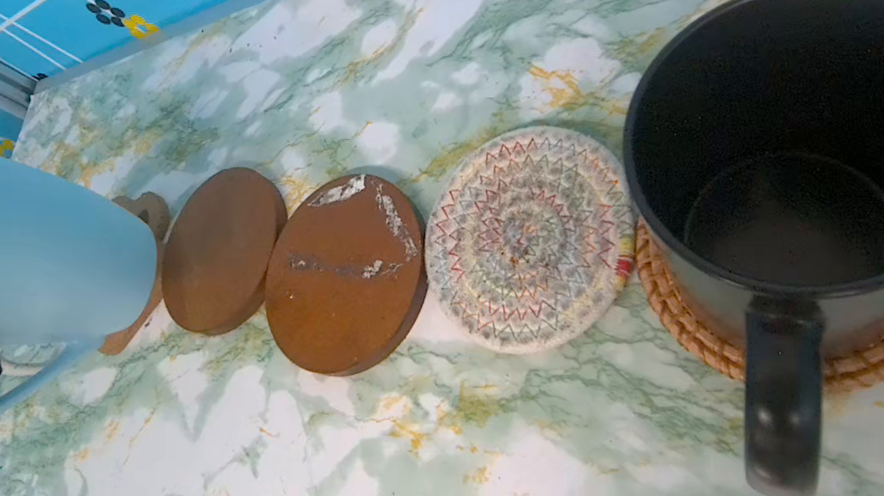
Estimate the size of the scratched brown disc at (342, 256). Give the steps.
Actual size ≈ 10.8 cm
Edge pixels: (336, 180), (353, 373)
Apparent size = sqrt((353 - 336)^2 + (373 - 180)^2) = 194 px
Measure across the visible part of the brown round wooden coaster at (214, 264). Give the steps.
Actual size ≈ 10.8 cm
Edge pixels: (196, 331), (244, 168)
Apparent size = sqrt((244 - 196)^2 + (331 - 168)^2) = 170 px
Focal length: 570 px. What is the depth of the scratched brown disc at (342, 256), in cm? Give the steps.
Depth = focal length * actual size / apparent size = 570 * 10.8 / 194 = 31.7 cm
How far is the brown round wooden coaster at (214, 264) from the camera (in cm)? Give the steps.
Depth = focal length * actual size / apparent size = 570 * 10.8 / 170 = 36.2 cm
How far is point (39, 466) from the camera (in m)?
0.436
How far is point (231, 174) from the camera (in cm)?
40.6
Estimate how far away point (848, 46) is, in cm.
16.2
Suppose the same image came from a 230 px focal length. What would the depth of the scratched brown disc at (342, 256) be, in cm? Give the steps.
Depth = focal length * actual size / apparent size = 230 * 10.8 / 194 = 12.8 cm
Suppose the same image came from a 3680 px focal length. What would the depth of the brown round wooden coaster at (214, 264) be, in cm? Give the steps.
Depth = focal length * actual size / apparent size = 3680 * 10.8 / 170 = 233.8 cm
